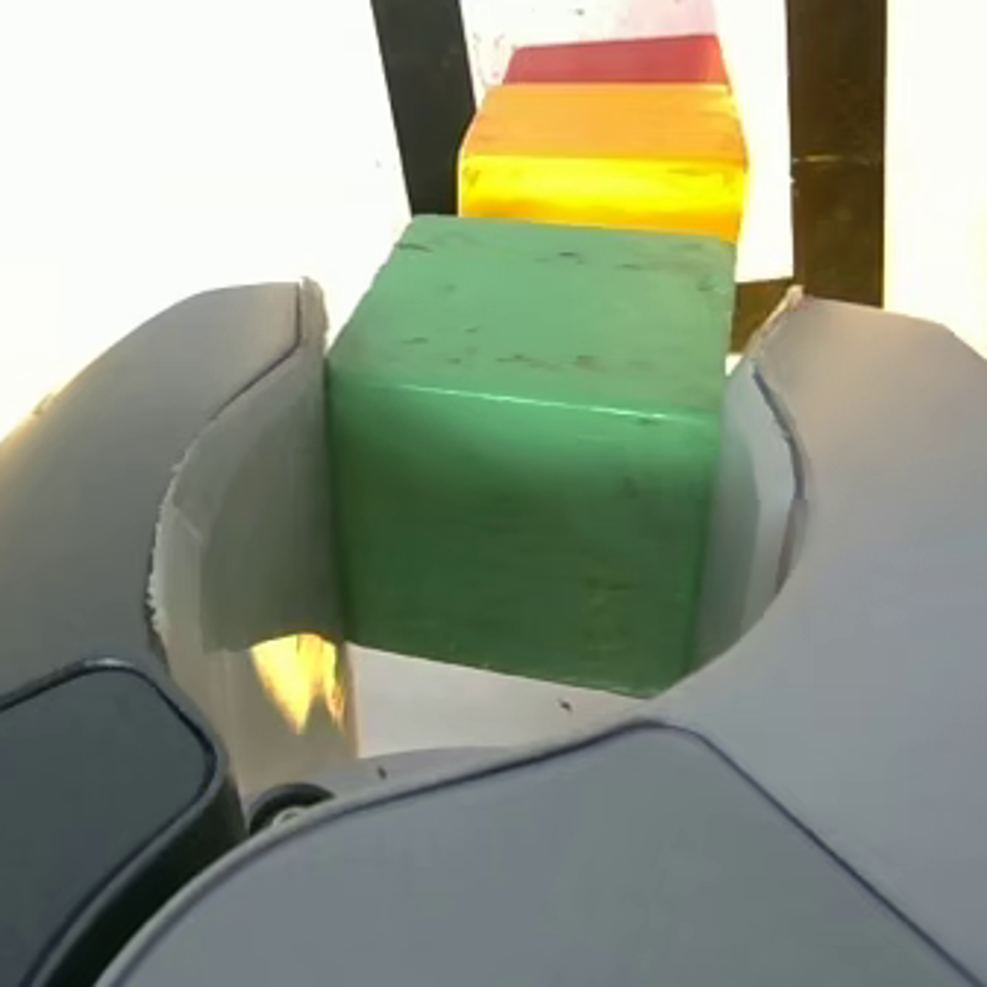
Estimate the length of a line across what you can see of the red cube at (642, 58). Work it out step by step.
Physical span ~ 4.1 cm
Edge pixels: (509, 58), (721, 58)
Apparent span = 721 - 509 = 212 px
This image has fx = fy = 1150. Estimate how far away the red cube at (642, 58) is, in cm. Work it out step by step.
Distance from the camera = focal length * physical span / apparent span = 1150 * 4.1 / 212 = 22.2 cm
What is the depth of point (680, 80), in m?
0.192
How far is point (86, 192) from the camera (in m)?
0.273
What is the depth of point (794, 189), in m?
0.236
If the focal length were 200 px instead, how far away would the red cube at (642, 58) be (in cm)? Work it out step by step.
Distance from the camera = focal length * physical span / apparent span = 200 * 4.1 / 212 = 3.9 cm
